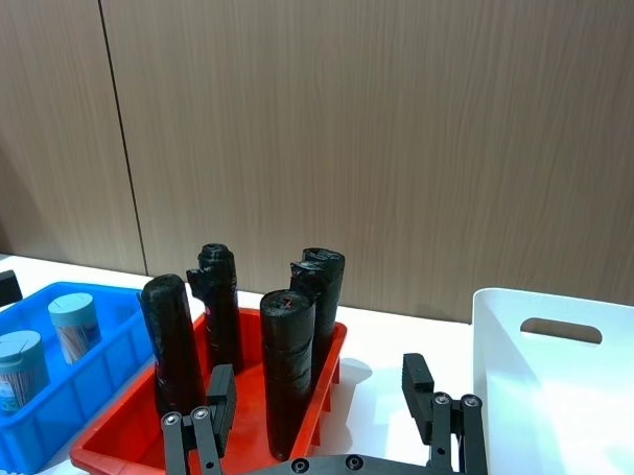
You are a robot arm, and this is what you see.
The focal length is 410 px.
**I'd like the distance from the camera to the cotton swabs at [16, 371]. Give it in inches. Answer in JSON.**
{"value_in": 15.3}

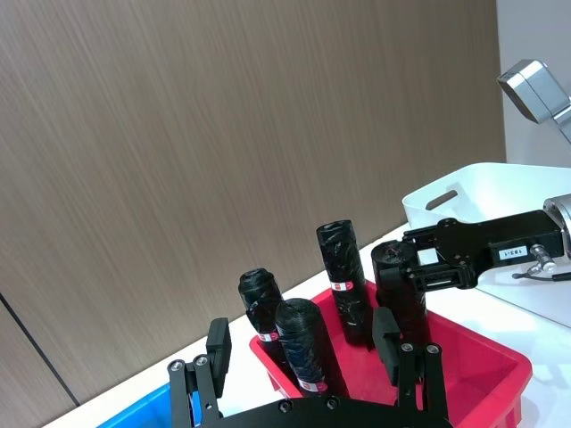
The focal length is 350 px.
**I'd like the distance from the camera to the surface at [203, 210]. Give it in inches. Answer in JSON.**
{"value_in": 21.6}

